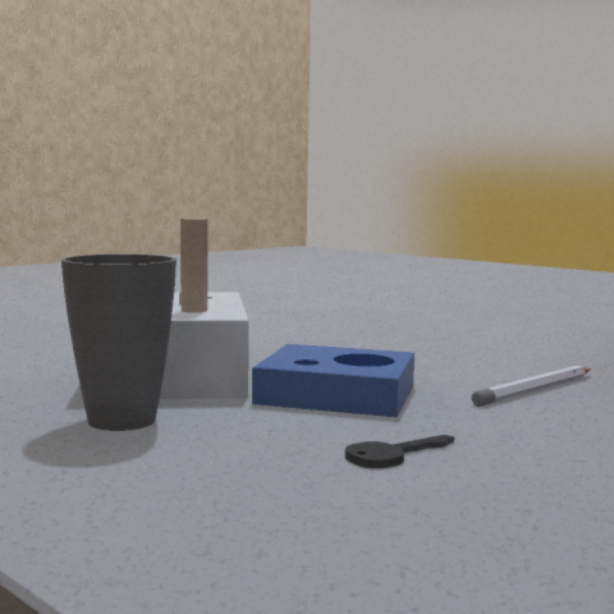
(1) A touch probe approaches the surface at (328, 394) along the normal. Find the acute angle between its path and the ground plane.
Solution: 0 deg
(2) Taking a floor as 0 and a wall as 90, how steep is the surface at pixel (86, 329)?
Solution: 83 deg
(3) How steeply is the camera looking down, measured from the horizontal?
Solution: 9 deg
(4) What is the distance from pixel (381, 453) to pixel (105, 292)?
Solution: 12.7 cm
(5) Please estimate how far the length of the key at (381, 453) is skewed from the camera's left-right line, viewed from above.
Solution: 33 deg
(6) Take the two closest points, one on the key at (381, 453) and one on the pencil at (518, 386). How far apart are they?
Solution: 6.0 cm
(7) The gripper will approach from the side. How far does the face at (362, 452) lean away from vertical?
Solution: 87 deg
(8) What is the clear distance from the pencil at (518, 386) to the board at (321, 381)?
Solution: 3.1 cm
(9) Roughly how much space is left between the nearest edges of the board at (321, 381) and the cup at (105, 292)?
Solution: 4.6 cm
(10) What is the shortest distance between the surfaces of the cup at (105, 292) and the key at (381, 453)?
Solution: 8.8 cm
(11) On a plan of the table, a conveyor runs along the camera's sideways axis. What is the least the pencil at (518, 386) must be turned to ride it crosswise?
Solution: 47 deg
